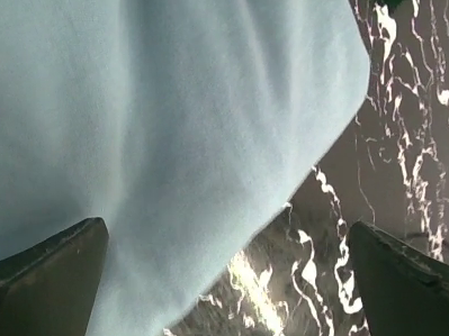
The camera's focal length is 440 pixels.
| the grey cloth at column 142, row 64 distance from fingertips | 7 centimeters |
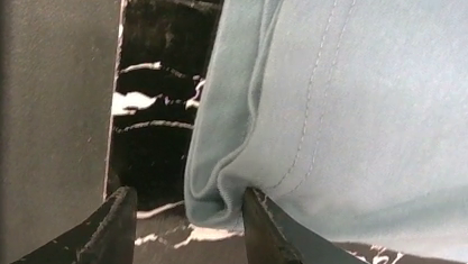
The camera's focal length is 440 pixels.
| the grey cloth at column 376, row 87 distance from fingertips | 7 centimeters |
